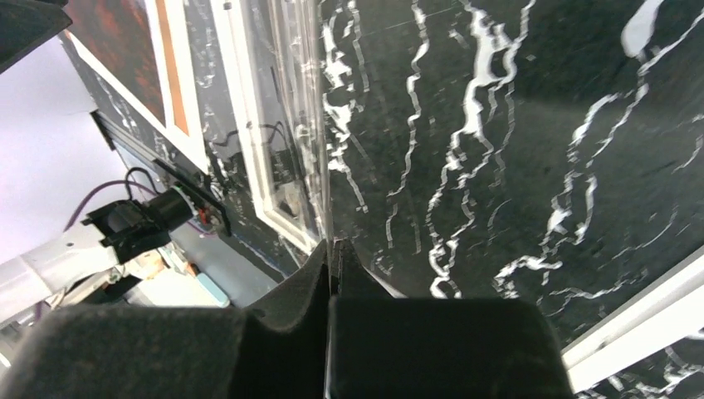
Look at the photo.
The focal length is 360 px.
1. whats closer to the camera the spot at pixel (139, 123) or the spot at pixel (318, 74)
The spot at pixel (318, 74)
2. From where this photo was taken, how far away is the spot at pixel (618, 348) (cm)?
About 20.1 centimeters
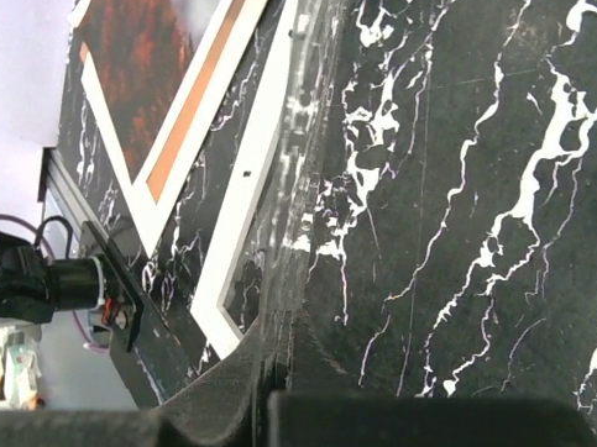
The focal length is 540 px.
3. whats closer to the camera the spot at pixel (522, 205) or the spot at pixel (387, 347)
The spot at pixel (522, 205)
4. From where this photo was taken, how far away is the spot at pixel (40, 273) (cm)?
About 58.0 centimeters
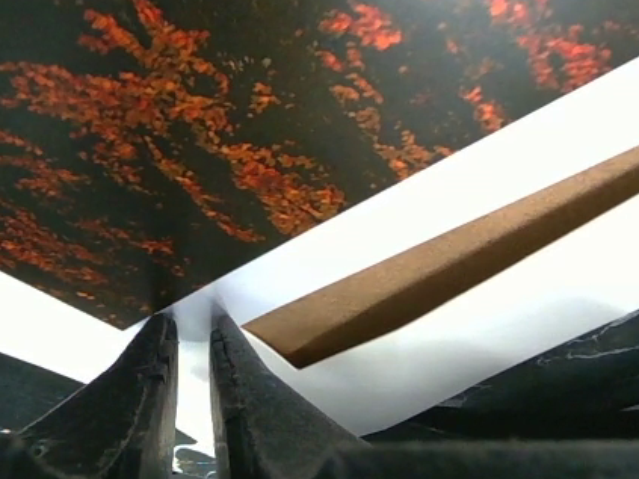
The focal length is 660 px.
5. whats closer to the camera the spot at pixel (633, 330) or the spot at pixel (136, 393)
The spot at pixel (136, 393)
6. From where this photo was taken, how far away is the spot at pixel (142, 380) (cm)?
About 9.7 centimeters
